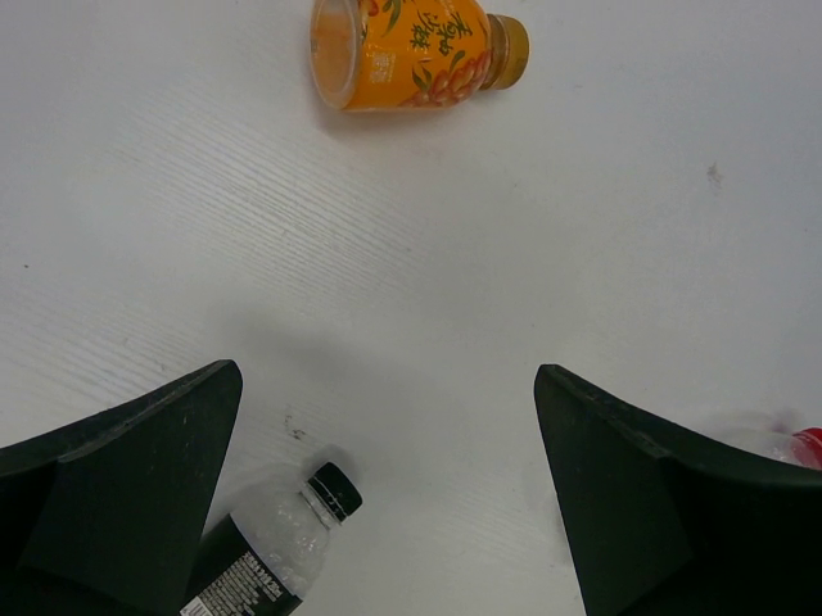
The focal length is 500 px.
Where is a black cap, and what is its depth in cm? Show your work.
Location: (329, 481)
Edges: (318, 470), (353, 511)
Size in the image = sqrt((353 - 318)^2 + (511 - 470)^2) = 54 px
True size: about 3.1 cm
Distance from the camera = focal length * true size / size in the image = 500 * 3.1 / 54 = 28.7 cm
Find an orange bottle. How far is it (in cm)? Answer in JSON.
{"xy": [383, 54], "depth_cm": 23.0}
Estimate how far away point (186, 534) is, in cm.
11.6
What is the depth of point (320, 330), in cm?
29.8
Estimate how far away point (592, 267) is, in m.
0.349
